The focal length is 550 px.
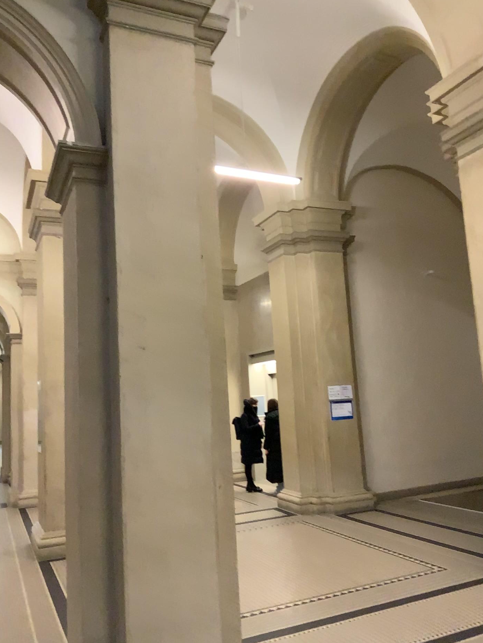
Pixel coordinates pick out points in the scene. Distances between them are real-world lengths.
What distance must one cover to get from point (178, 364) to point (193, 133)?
1.46 meters

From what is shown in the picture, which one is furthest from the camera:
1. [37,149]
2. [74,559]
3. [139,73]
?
[37,149]

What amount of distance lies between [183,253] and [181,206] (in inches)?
11.2

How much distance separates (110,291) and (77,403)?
669 millimetres

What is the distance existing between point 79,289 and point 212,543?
1.64 m

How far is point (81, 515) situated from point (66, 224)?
1.74 meters

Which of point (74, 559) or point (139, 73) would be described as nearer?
point (74, 559)

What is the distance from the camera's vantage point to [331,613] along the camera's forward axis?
4.19 m

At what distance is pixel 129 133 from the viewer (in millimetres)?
3198

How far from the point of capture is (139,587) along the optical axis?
9.40 ft

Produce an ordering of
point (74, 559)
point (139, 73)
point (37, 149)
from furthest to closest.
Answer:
point (37, 149), point (139, 73), point (74, 559)

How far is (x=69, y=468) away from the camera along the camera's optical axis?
3.09 meters

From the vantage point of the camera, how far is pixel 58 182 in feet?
11.3

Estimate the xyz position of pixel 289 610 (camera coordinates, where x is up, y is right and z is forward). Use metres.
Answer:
(-2.23, 0.37, 4.27)

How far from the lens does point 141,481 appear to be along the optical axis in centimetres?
293

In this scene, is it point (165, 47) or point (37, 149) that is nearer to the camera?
point (165, 47)

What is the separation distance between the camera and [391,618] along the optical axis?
13.4ft

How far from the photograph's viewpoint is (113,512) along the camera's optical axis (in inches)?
114

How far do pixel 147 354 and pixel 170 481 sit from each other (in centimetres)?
70

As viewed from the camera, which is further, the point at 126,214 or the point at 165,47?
the point at 165,47

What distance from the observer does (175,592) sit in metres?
2.93

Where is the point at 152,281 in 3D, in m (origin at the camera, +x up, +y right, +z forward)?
(0.23, -0.50, 3.12)

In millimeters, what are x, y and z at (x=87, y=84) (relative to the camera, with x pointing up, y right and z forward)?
(1436, -932, 3322)
